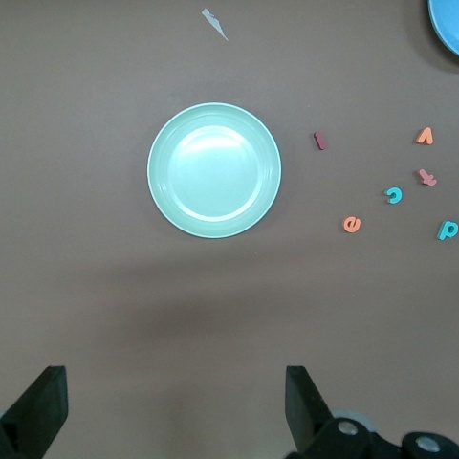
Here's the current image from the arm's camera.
- Compute the lateral displacement of the plate seen at (213, 164) from the center of the fingertips.
A: left 29 millimeters
B: right 29 millimeters
- B
- Teleop question: on the wrist feed, do I drive up or down to aim at the plate seen at (213, 164)?
A: down
B: up
- B
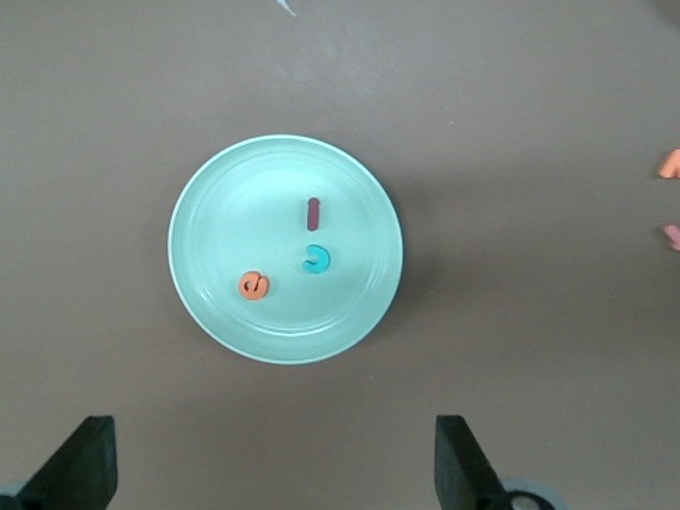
- Compute the lateral displacement of the plate seen at (240, 224) from the center of the fingertips.
A: right 51 millimeters
B: left 51 millimeters
- B
- Teleop question: on the wrist feed, do I drive up or down to aim at the plate seen at (240, 224)?
A: up
B: down
- A
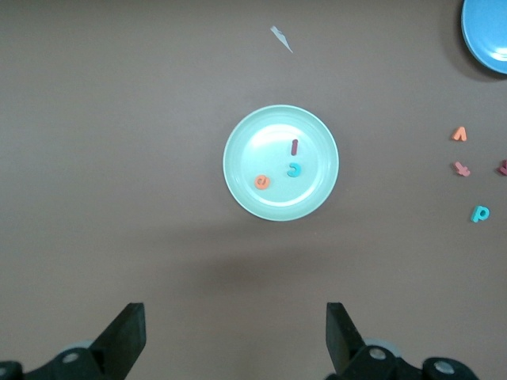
- Compute the lateral displacement of the plate seen at (280, 153) from the center of the fingertips.
A: left 53 millimeters
B: right 53 millimeters
- B
- Teleop question: on the wrist feed, do I drive up or down to aim at the plate seen at (280, 153)?
A: up
B: down
- A
